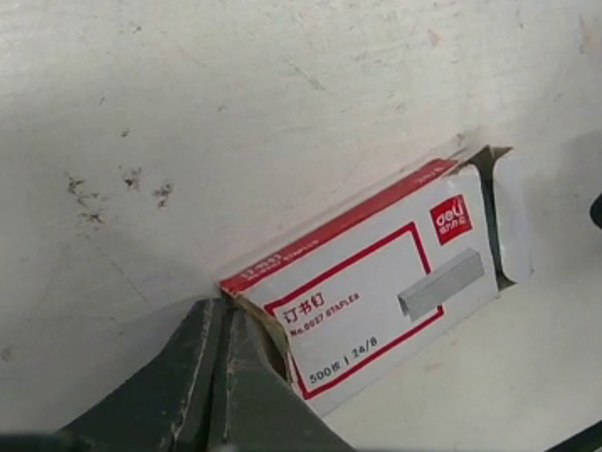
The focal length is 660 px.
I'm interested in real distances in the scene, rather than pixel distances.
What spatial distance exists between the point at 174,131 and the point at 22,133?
1.22 inches

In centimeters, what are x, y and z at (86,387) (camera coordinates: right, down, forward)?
(-4.7, 3.5, 13.9)

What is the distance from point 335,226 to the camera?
0.16 metres

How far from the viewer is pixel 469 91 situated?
0.18 m

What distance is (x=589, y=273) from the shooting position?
0.21 metres

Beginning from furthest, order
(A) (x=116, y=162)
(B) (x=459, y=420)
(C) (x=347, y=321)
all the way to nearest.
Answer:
1. (B) (x=459, y=420)
2. (C) (x=347, y=321)
3. (A) (x=116, y=162)

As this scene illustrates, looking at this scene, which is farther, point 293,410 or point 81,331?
point 81,331

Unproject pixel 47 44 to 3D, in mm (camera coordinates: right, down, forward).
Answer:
(-49, -35, 125)

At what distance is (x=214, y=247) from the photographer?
0.15 metres

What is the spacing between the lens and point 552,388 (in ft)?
0.70

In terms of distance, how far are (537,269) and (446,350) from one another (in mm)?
38

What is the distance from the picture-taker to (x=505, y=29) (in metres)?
0.18

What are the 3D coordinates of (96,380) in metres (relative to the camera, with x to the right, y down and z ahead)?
(-0.045, 0.034, 0.140)

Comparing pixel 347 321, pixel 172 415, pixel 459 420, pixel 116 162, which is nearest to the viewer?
pixel 172 415

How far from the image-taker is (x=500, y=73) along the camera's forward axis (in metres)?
0.18

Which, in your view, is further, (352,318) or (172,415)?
(352,318)

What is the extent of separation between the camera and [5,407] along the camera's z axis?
0.13m

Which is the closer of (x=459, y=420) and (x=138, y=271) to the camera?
(x=138, y=271)

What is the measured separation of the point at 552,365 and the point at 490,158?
7.5 cm

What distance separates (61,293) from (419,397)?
10.4cm

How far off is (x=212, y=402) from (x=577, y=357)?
6.35 inches

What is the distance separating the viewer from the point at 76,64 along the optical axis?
0.421 ft

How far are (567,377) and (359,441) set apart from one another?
78mm
